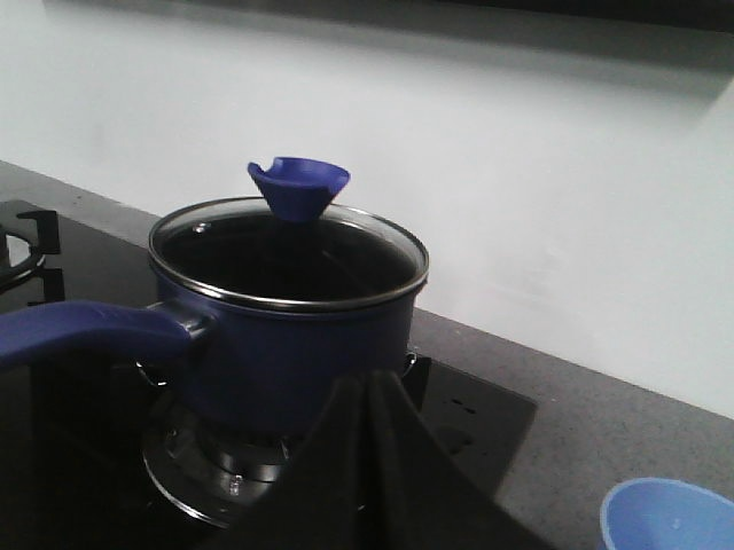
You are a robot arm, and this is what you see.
Query: Is pulling the blue funnel-shaped knob at [299, 188] to the right in the photo a way to move it away from the light-blue cup at [648, 512]?
Result: no
Query: In a camera frame with z pointing forward, is the z-offset from the blue funnel-shaped knob at [299, 188] to the long blue handle at [34, 332] negative or positive?
Result: negative
Query: With one ping from a sonar on the camera, would it pick up the echo off the long blue handle at [34, 332] after the one off the blue funnel-shaped knob at [299, 188]?
Result: no
Query: If the box drawn around the long blue handle at [34, 332] is expanded until it covers the blue funnel-shaped knob at [299, 188] too, which vertical edge of the box stays where it was, the right or left one?
Result: left
Query: In a y-up frame laid over the photo, is the y component of the offset vector from the light-blue cup at [648, 512] toward the long blue handle at [34, 332] positive or negative?
Result: positive
Query: In top-left-origin pixel coordinates, is the y of the long blue handle at [34, 332] minus the y of the light-blue cup at [648, 512] negative or positive?
Result: negative
